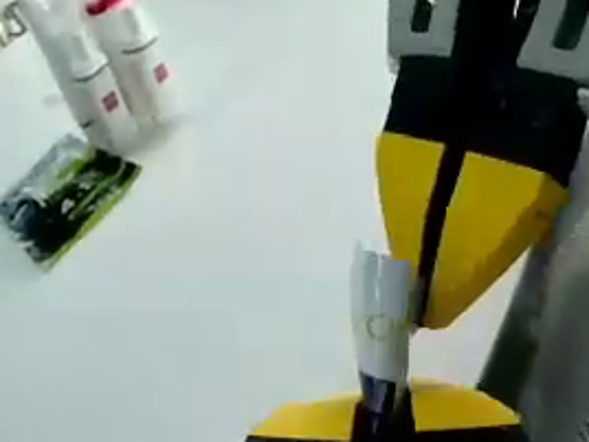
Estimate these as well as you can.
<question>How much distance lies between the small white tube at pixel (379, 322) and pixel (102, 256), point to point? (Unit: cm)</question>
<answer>~25.4 cm.</answer>
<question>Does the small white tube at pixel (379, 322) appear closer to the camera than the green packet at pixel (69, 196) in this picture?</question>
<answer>Yes.</answer>
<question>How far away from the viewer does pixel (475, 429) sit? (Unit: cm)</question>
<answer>~7.8 cm.</answer>
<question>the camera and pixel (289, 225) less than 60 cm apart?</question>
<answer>Yes.</answer>
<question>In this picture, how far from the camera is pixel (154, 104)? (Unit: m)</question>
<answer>~0.387 m.</answer>
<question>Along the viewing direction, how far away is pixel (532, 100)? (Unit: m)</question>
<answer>~0.094 m.</answer>
